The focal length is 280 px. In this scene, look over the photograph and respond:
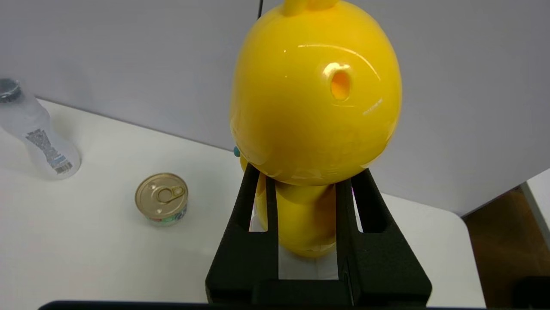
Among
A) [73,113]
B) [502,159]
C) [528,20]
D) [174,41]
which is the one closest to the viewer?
[528,20]

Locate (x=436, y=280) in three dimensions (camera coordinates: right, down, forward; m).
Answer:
(0.241, 0.188, 0.419)

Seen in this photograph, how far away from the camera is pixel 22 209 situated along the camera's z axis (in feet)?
1.20

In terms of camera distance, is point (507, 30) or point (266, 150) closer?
point (266, 150)

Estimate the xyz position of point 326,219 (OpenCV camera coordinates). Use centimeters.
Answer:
(2.0, 2.5, 11.1)

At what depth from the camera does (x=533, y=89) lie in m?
0.28

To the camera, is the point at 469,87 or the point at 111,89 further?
the point at 111,89

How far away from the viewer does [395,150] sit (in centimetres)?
39.9

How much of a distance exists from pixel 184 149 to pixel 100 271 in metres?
0.21

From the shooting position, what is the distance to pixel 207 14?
0.29 meters

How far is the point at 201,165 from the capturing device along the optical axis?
458mm

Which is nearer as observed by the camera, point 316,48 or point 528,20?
point 316,48

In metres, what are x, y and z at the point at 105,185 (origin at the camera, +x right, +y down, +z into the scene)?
(-0.252, 0.042, 0.405)

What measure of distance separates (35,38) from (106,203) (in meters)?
0.23

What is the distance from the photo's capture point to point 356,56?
0.237 feet

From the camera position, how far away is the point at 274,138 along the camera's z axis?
7.9cm

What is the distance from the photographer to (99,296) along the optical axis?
1.073 feet

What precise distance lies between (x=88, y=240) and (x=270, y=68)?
15.63 inches

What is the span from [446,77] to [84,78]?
18.75 inches

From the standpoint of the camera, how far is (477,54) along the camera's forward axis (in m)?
0.27

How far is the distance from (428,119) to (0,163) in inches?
23.01

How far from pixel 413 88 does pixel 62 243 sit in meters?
0.47

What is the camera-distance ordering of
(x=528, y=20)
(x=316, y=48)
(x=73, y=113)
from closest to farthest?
1. (x=316, y=48)
2. (x=528, y=20)
3. (x=73, y=113)
